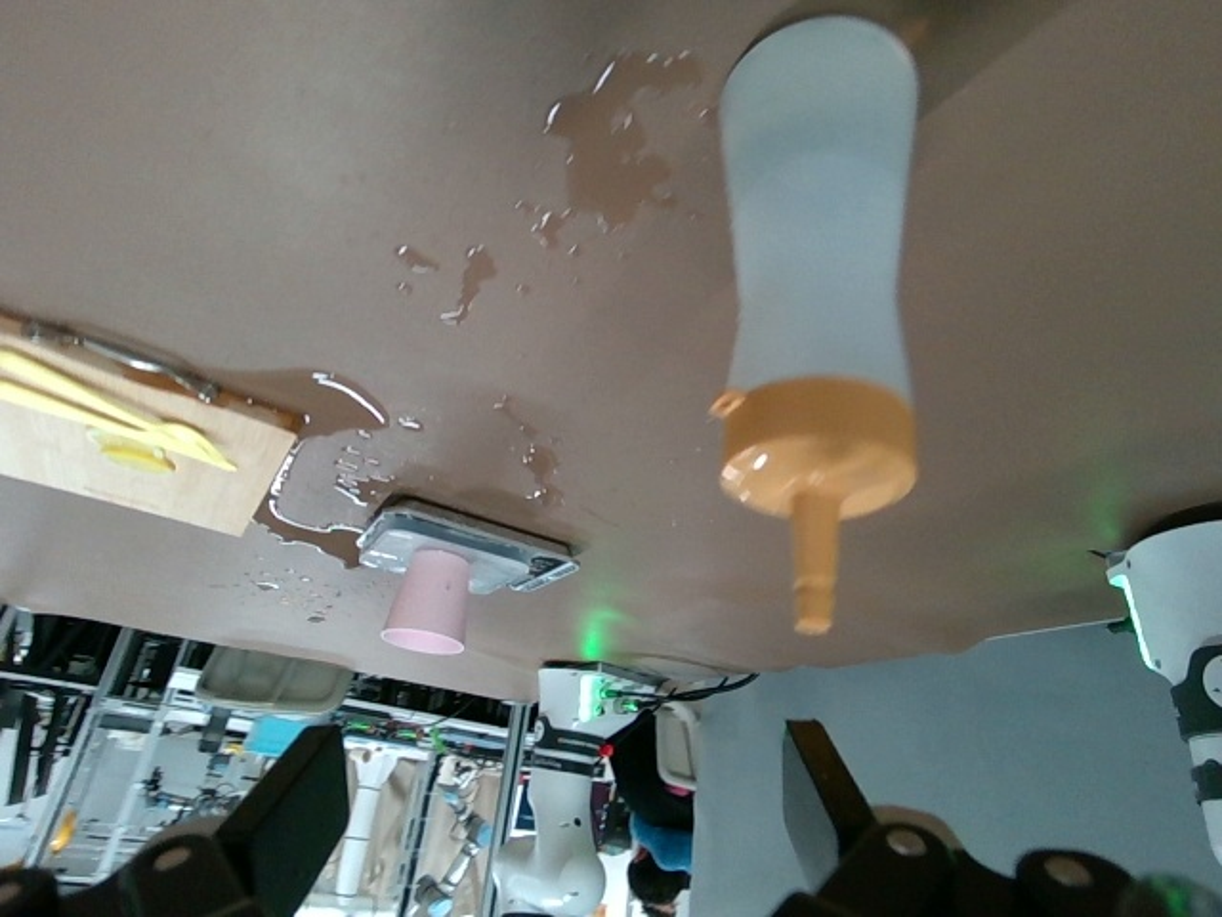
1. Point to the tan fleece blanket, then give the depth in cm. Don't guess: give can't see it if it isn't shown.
can't see it
